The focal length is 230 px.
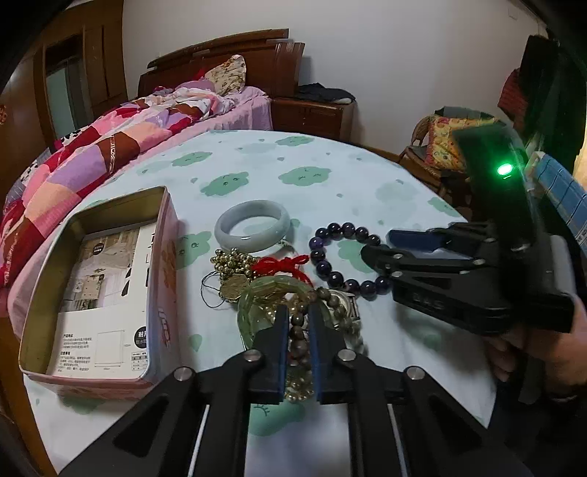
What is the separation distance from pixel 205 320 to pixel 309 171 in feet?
0.764

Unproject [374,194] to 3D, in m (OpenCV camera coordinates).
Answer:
(0.097, -0.073, 0.263)

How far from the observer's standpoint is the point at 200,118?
3.281 ft

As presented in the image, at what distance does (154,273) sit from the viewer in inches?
5.16

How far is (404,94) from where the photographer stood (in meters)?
1.247

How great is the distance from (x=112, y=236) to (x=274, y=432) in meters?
0.266

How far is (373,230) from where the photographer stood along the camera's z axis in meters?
0.223

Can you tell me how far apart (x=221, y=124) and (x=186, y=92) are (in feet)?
1.454

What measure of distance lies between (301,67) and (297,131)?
2.093 ft

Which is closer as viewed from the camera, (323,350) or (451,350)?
(323,350)

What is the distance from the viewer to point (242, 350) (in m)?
0.142

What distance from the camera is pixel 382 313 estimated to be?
16.0 centimetres

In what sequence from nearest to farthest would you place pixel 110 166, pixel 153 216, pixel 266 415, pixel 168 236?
pixel 266 415 < pixel 168 236 < pixel 153 216 < pixel 110 166

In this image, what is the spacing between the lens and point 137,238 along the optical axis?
208mm

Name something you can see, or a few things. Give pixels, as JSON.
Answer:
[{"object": "patchwork quilt", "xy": [109, 146]}, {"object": "green bangle", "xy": [256, 304]}, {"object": "red cord", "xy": [278, 265]}, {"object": "open pink tin box", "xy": [98, 289]}, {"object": "brown bead strand", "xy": [298, 330]}, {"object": "pale jade bangle", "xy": [252, 225]}]

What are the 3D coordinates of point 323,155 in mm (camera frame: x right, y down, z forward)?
(43, -152, 329)

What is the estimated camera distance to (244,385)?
6.4cm

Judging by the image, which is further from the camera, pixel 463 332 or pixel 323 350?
pixel 463 332
